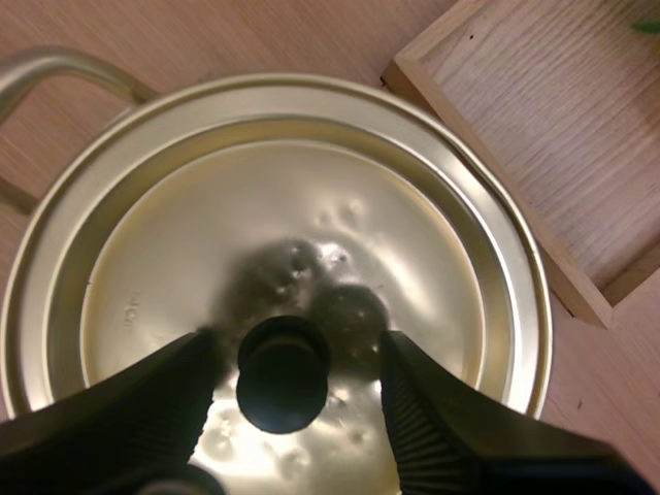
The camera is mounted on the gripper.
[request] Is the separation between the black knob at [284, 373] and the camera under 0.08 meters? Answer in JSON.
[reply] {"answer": false}
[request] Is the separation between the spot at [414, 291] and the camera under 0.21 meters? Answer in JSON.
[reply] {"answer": true}
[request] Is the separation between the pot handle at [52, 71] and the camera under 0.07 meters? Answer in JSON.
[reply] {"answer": false}
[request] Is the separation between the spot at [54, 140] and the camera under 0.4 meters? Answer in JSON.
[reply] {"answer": true}
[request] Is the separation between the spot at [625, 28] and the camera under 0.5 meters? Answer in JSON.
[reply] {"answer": true}
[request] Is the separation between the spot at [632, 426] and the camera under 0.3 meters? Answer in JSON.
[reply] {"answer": true}
